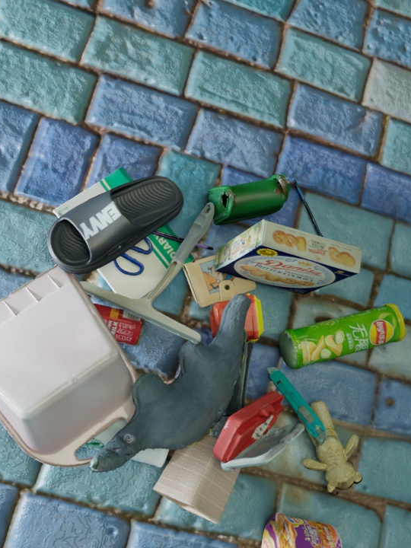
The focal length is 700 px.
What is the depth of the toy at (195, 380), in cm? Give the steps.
Edges: (91, 468), (246, 337)
True span ~ 30.9 cm
Span in pixels = sqrt((246 - 91)**2 + (468 - 337)**2) = 203 px
Distance = focal length * true span / span in pixels = 700 * 30.9 / 203 = 106.6 cm
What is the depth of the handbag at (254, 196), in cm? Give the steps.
Edges: (209, 201), (291, 185)
True span ~ 14.5 cm
Span in pixels = sqrt((291 - 209)**2 + (201 - 185)**2) = 84 px
Distance = focal length * true span / span in pixels = 700 * 14.5 / 84 = 120.8 cm
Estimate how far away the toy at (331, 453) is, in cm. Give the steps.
Edges: (316, 401), (333, 494)
True span ~ 16.0 cm
Span in pixels = sqrt((333 - 316)**2 + (494 - 401)**2) = 95 px
Distance = focal length * true span / span in pixels = 700 * 16.0 / 95 = 117.9 cm
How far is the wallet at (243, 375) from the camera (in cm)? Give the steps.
Edges: (251, 342), (230, 415)
True span ~ 12.6 cm
Span in pixels = sqrt((251 - 230)**2 + (415 - 342)**2) = 76 px
Distance = focal length * true span / span in pixels = 700 * 12.6 / 76 = 116.1 cm
